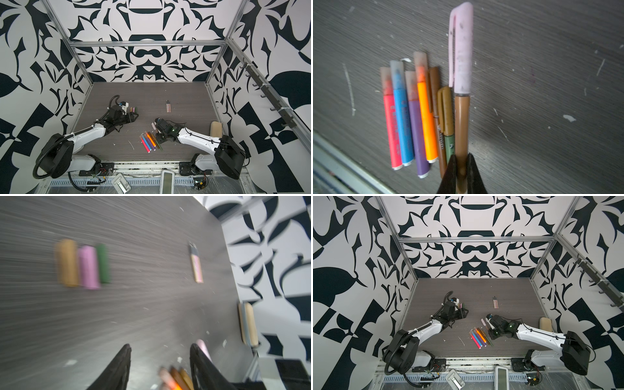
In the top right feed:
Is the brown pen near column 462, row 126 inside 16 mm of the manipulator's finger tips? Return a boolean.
false

